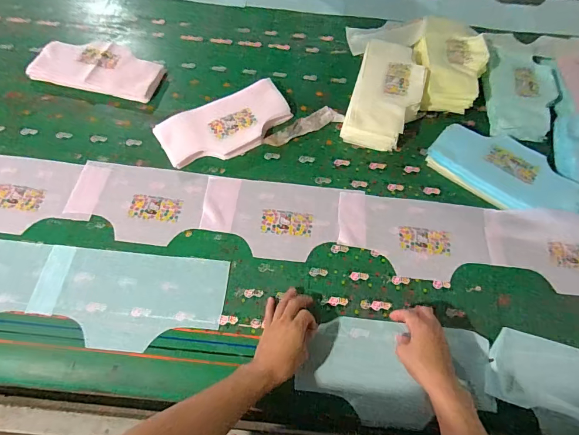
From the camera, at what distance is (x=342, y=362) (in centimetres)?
58.9

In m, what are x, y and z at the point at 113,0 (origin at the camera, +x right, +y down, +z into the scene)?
(-0.479, -0.591, 0.950)

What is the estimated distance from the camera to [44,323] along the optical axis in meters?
0.599

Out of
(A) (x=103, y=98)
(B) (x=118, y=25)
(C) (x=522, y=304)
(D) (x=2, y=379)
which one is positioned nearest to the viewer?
(D) (x=2, y=379)

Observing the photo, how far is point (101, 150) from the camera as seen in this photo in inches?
29.22

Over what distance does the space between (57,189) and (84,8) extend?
21.59 inches

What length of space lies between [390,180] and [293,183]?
206 mm

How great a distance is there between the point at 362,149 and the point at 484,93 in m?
0.340

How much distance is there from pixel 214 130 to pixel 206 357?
0.455 meters

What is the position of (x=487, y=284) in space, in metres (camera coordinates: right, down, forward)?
(0.368, 0.125, 0.649)

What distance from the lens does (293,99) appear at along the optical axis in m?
0.825

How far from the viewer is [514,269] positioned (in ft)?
2.174

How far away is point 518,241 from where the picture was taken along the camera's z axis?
2.243 feet

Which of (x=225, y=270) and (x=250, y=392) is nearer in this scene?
(x=250, y=392)

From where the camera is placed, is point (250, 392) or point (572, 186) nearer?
point (250, 392)

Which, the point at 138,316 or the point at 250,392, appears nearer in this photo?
the point at 250,392

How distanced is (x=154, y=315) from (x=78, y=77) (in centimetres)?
59.0

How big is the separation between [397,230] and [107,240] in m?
0.558

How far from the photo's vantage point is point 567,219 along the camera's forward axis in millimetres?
681

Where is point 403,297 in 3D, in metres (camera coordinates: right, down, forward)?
(0.206, 0.145, 0.633)

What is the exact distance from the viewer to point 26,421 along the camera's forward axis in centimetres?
52.6

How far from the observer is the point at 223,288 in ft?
2.071

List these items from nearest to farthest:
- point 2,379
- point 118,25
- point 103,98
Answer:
point 2,379 < point 103,98 < point 118,25
